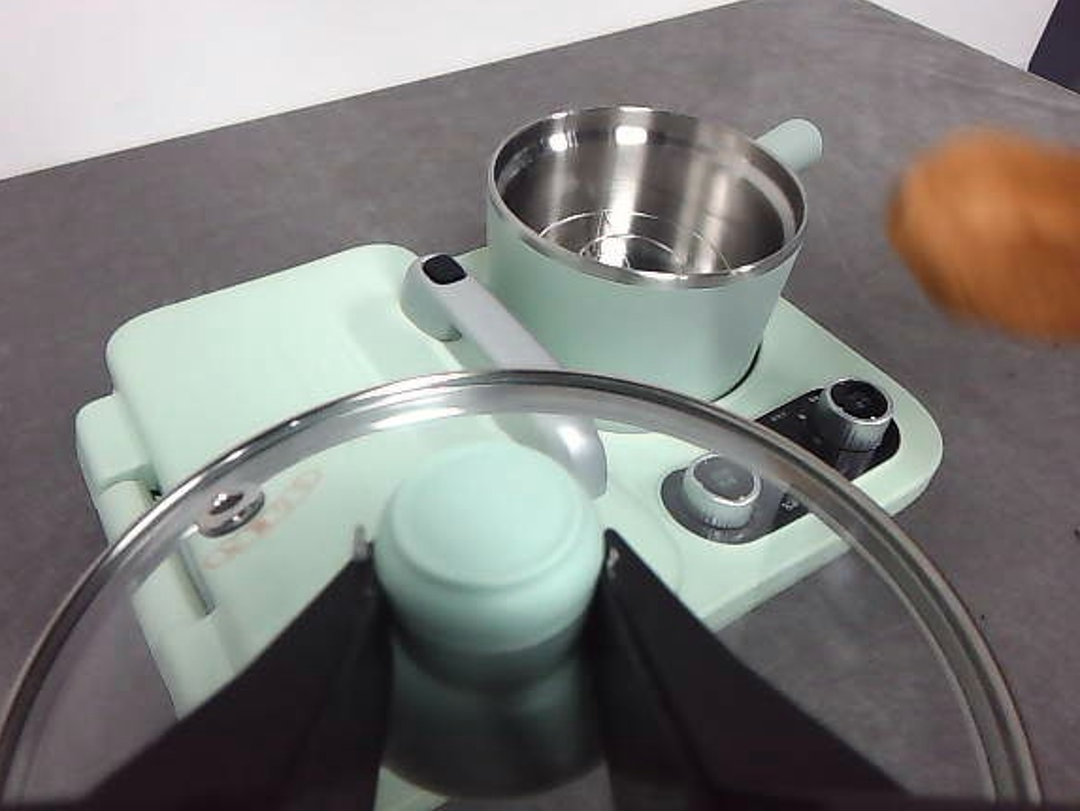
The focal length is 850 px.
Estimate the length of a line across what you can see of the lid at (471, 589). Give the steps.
Physical size ≈ 15.3 cm
Opposite edges: (72, 593), (947, 585)
Size in pixels = √((947 - 72)² + (593 - 585)²) = 875 px
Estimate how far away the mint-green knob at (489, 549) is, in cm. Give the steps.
Physical size ≈ 3.2 cm
Opposite edges: (448, 673), (523, 448)
Size in pixels = √((523 - 448)² + (673 - 448)²) = 237 px
Depth = focal length × physical size / size in pixels = 850 × 3.2 / 237 = 11.5 cm
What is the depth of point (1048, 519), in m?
0.459
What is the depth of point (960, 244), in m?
0.294
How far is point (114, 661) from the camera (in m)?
0.151
